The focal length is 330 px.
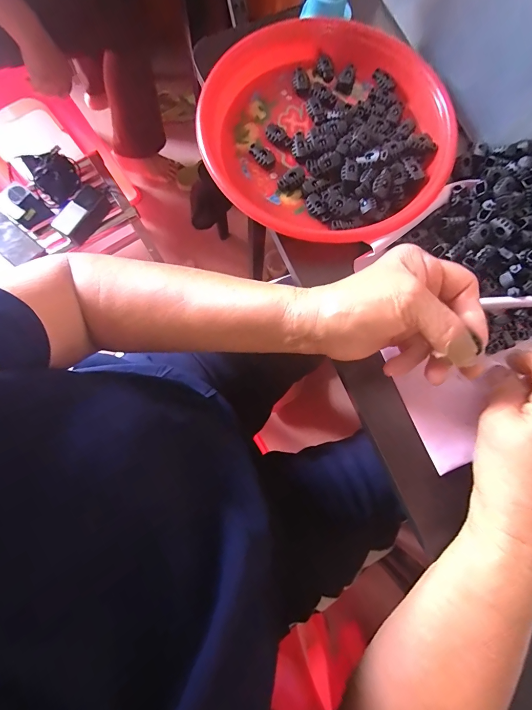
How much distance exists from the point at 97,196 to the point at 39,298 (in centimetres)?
64.5

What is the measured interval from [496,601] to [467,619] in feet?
0.07

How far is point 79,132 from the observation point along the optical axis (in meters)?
0.96

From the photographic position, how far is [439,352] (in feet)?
0.70

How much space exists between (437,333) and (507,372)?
99 millimetres

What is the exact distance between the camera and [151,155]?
1.11 metres

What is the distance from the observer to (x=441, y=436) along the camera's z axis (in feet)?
0.91

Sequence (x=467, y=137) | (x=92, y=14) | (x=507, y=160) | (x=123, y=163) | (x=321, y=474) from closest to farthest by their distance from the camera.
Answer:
(x=507, y=160)
(x=467, y=137)
(x=321, y=474)
(x=92, y=14)
(x=123, y=163)

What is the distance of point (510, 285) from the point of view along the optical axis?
0.945 ft

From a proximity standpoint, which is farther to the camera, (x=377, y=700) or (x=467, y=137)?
(x=467, y=137)

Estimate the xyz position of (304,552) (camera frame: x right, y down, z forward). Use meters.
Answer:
(0.048, 0.244, 0.405)

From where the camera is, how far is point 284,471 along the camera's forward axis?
48.3 centimetres

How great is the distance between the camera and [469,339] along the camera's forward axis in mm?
207

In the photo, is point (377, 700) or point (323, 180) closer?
point (377, 700)

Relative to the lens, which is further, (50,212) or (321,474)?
(50,212)

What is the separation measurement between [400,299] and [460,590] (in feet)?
0.64

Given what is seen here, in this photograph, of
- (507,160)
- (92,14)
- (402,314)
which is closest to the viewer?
(402,314)

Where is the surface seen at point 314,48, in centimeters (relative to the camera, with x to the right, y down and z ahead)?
(5.0, -32.0, 34.6)

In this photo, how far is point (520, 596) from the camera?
0.659 ft

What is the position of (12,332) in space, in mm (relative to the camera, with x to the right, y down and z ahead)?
(-158, -14, 205)

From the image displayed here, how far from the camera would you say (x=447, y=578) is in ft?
0.74

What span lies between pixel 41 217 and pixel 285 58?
27.55 inches

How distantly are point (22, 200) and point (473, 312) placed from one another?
0.91 meters
